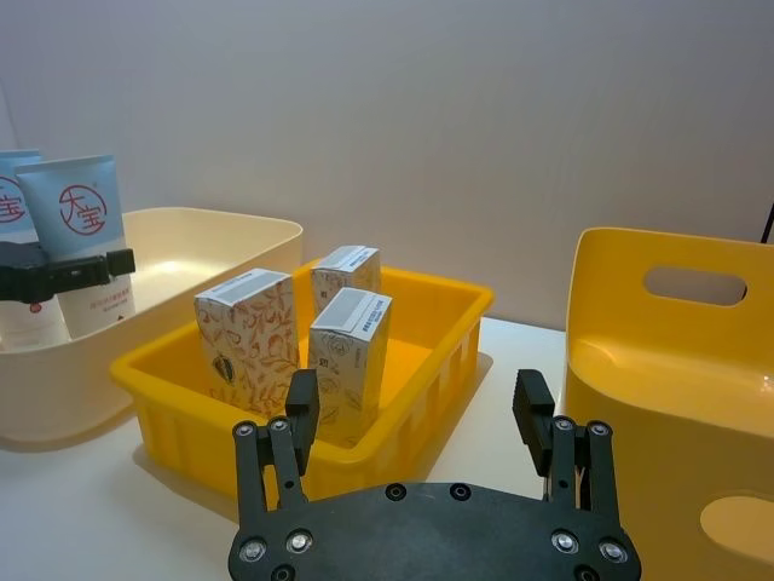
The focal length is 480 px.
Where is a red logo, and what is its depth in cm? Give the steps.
Pixel: (85, 211)
Edges: (83, 185), (83, 234)
Apparent size = 234 − 185 = 49 px
True size ≈ 3.6 cm
Distance from the camera = focal length × true size ÷ apparent size = 480 × 3.6 ÷ 49 = 35.3 cm
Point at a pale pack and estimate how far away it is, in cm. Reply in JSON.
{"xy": [351, 265], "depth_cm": 36.0}
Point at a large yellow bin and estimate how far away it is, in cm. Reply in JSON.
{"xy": [675, 372], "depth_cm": 43.1}
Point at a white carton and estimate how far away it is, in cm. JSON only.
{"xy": [347, 335], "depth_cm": 25.9}
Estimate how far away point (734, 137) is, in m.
0.386
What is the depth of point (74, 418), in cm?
31.8
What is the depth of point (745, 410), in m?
0.383
